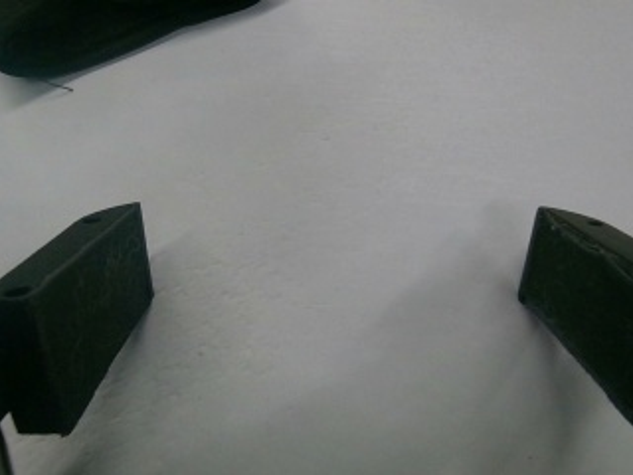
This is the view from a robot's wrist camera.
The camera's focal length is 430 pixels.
The distance from the camera to the point at (315,230) comes out to 0.106 m.
The distance from the camera to the point at (345,418) comes out to 0.089 m.
The distance from the camera to the point at (248,408) comes out to 0.089 m.
The distance from the camera to the point at (299,351) comes out to 0.094 m.
The distance from the camera to the point at (428,426) comes out to 0.089 m.
The distance from the camera to the point at (533,317) comes out to 0.100 m.
